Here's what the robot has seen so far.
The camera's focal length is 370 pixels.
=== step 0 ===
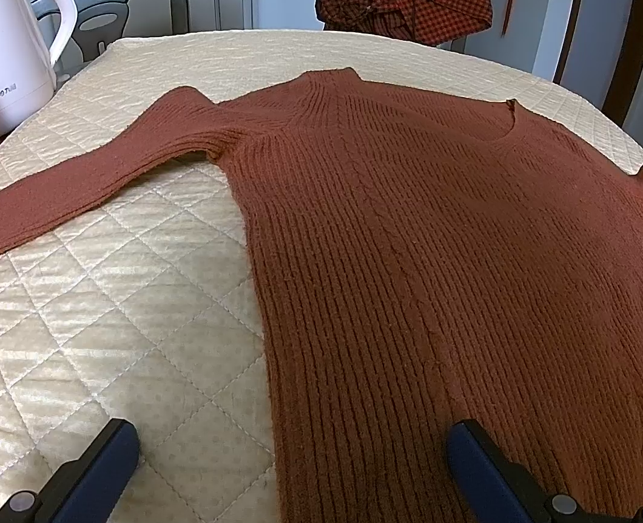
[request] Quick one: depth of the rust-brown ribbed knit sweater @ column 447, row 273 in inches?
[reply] That's 6.1 inches.
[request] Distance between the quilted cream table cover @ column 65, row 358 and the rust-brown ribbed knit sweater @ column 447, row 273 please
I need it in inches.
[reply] Approximately 6.3 inches.
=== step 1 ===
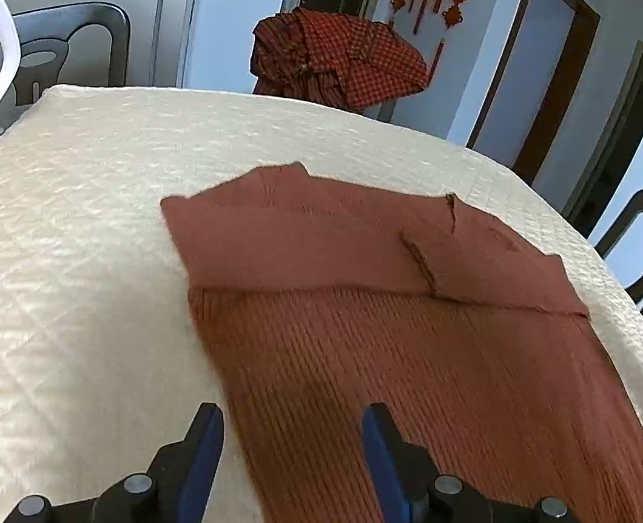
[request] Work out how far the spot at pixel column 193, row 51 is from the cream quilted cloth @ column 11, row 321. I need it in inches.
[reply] About 69.1 inches, straight-line.
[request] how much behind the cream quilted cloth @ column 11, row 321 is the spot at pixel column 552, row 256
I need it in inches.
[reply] By about 8.9 inches.
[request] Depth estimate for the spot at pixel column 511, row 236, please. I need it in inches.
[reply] The camera is 15.0 inches from the spot at pixel column 511, row 236.
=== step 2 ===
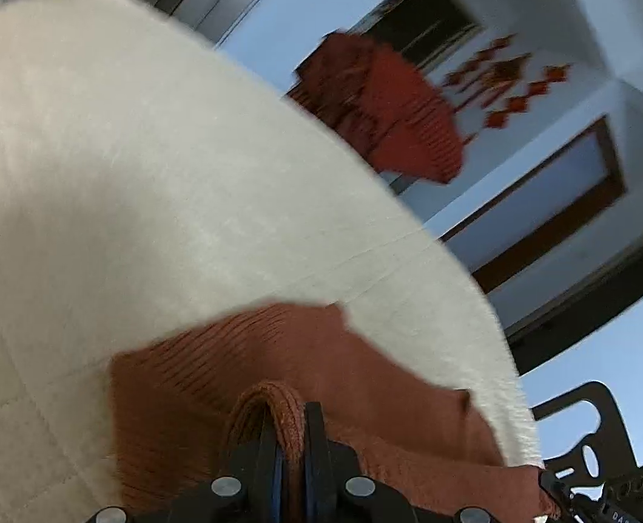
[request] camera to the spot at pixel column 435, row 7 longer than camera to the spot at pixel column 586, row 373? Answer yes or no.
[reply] Yes
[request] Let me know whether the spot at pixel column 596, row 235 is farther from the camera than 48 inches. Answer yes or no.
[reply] Yes
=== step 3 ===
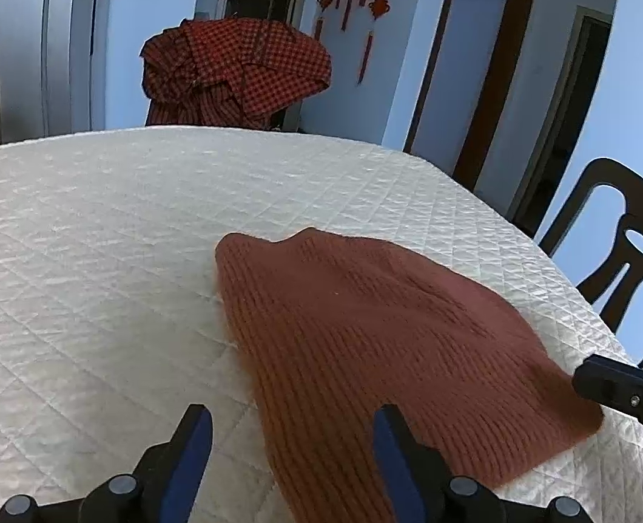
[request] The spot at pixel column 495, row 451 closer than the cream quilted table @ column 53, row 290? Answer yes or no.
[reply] Yes
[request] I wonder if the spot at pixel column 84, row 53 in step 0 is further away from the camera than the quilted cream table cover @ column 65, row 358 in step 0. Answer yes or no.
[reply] Yes
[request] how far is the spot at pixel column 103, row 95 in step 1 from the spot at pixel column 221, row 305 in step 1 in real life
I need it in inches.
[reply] 19.2 inches or so.
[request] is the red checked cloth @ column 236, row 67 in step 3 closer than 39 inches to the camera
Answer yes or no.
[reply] Yes
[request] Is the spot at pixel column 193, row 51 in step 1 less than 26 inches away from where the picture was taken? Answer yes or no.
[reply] No
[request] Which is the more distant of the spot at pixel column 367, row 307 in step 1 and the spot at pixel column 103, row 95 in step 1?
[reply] I think the spot at pixel column 103, row 95 in step 1.
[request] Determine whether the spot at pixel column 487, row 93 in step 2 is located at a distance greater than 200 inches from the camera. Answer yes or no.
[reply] No
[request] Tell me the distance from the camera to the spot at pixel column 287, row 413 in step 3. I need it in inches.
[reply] It's roughly 5.8 inches from the lens.
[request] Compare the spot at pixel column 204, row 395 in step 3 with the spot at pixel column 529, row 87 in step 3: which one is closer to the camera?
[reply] The spot at pixel column 204, row 395 in step 3 is nearer the lens.
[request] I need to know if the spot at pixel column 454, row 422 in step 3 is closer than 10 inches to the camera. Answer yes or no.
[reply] Yes
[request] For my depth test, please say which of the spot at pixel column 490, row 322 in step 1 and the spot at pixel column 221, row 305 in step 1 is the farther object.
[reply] That's the spot at pixel column 490, row 322 in step 1.
